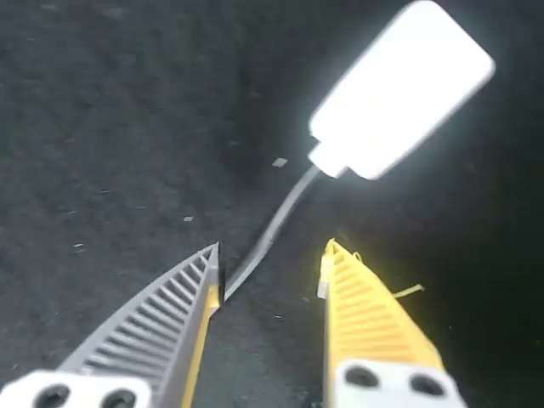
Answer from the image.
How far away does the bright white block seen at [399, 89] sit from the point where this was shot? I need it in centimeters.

11.2 centimeters

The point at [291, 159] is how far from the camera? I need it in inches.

5.5 inches

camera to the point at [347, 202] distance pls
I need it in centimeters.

14.3 centimeters

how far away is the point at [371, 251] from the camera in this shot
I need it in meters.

0.147 meters

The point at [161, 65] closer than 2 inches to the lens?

No

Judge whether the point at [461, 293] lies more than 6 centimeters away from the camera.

Yes

